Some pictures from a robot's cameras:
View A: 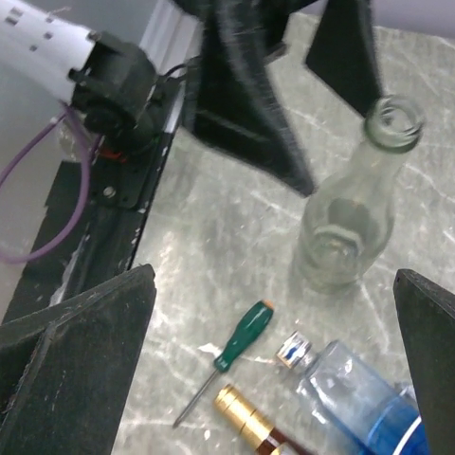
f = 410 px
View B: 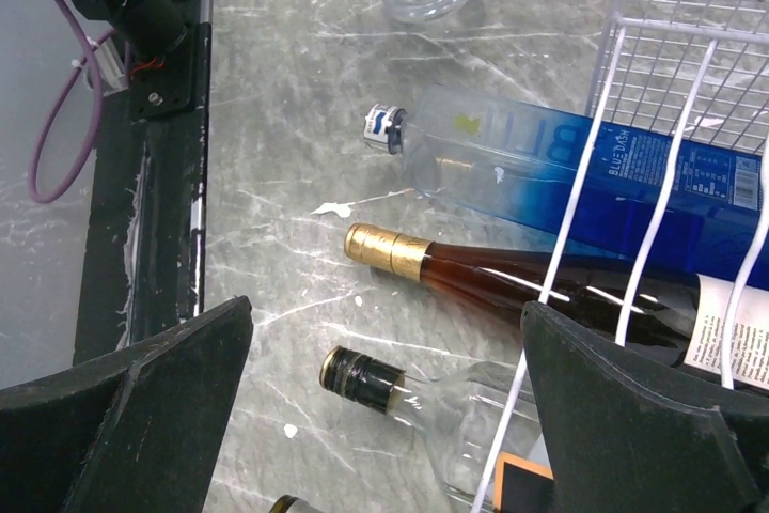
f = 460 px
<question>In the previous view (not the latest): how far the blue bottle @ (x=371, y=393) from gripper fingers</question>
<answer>about 0.298m</answer>
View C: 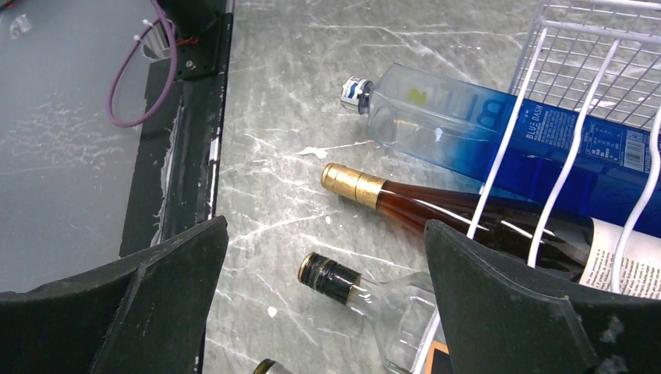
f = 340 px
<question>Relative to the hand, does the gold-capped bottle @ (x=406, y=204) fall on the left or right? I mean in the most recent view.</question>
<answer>right</answer>
